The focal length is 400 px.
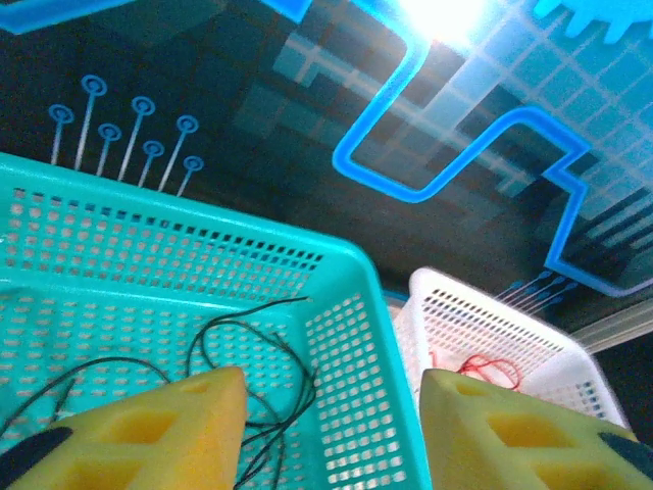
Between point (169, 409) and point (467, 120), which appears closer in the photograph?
point (169, 409)

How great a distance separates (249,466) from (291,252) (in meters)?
0.185

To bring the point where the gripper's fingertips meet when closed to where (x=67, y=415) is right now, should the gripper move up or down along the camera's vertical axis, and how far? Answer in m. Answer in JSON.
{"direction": "down", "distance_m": 0.087}

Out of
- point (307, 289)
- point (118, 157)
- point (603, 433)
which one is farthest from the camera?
point (307, 289)

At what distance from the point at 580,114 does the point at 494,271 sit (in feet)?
0.845

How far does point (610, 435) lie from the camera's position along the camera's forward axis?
6.2 centimetres

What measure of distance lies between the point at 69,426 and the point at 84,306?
0.998 ft

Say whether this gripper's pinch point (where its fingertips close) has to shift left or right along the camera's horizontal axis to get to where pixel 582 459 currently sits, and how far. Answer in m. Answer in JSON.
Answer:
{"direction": "right", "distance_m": 0.036}

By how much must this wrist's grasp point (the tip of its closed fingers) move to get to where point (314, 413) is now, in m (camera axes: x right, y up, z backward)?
(-0.012, -0.128, -0.286)

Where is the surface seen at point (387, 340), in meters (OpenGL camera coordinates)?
(0.054, -0.086, -0.355)

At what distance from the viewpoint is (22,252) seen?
29.7 cm

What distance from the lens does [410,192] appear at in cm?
43.3

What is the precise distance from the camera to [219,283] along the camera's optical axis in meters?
0.380

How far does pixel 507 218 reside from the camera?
0.485m

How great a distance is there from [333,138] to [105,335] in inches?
10.20

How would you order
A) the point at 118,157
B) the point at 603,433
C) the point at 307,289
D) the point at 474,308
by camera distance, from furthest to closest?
the point at 474,308 → the point at 307,289 → the point at 118,157 → the point at 603,433

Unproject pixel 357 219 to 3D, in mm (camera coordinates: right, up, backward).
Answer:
(36, 28, -461)

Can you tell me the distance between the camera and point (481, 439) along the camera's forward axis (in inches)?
2.43

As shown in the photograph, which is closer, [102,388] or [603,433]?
[603,433]

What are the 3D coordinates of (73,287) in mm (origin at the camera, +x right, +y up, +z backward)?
(-209, -35, -325)

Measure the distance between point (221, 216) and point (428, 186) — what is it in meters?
0.224

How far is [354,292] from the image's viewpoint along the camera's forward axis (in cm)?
39.6

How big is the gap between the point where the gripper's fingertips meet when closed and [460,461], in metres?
0.033

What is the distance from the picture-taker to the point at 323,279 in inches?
16.06

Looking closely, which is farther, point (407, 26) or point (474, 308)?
point (474, 308)

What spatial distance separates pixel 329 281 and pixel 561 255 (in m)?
0.363

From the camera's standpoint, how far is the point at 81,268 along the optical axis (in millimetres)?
323
